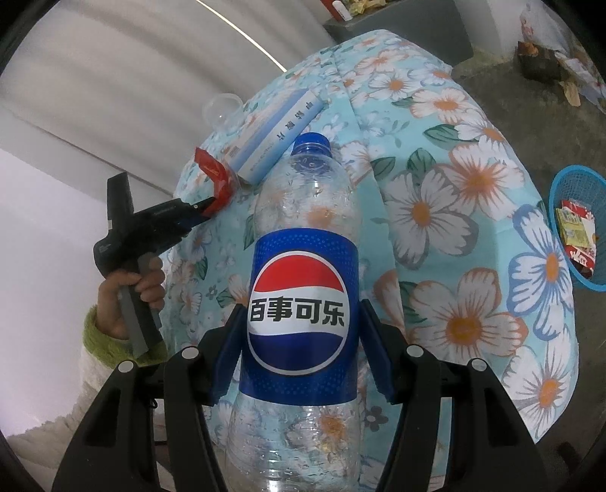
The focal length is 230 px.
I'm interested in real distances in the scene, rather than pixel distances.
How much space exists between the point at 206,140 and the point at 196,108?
2.408ft

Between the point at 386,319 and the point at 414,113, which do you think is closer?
the point at 386,319

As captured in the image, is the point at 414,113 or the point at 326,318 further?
the point at 414,113

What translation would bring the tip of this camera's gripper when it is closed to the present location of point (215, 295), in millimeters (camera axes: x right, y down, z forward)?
(-91, 12, 106)

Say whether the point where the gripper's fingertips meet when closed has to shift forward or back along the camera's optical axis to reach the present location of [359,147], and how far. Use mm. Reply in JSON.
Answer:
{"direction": "forward", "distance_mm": 55}

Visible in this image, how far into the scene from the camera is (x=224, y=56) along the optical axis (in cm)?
74.4

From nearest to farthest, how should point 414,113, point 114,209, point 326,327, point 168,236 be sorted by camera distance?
point 326,327
point 414,113
point 114,209
point 168,236

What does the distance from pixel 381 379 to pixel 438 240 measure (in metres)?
0.092

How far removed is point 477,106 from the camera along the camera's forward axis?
12.8cm

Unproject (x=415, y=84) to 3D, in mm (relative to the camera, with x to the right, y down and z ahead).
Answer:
(118, -170, 173)

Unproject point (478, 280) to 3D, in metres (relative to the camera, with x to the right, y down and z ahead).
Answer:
(0.099, 0.017, 0.102)

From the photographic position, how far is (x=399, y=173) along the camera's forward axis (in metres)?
0.156

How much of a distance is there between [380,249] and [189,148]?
4.517 feet

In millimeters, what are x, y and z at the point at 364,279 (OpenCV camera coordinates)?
(40, 18, 143)

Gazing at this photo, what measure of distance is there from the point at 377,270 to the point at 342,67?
30.5 centimetres

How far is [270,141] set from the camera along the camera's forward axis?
22.9cm

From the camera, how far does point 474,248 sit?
0.108 metres

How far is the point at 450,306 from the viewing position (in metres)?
0.108

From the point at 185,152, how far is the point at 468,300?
1461 millimetres

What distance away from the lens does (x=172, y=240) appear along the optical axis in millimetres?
252

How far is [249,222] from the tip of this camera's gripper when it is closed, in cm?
14.0

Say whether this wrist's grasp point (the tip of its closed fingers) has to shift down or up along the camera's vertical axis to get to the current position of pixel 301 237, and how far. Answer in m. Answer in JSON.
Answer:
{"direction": "up", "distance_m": 0.042}

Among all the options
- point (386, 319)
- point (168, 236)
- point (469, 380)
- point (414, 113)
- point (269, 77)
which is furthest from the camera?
point (269, 77)

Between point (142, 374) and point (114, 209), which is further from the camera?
point (114, 209)

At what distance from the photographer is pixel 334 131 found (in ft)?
0.689

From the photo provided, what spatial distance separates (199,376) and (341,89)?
0.990ft

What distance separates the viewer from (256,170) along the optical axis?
242 millimetres
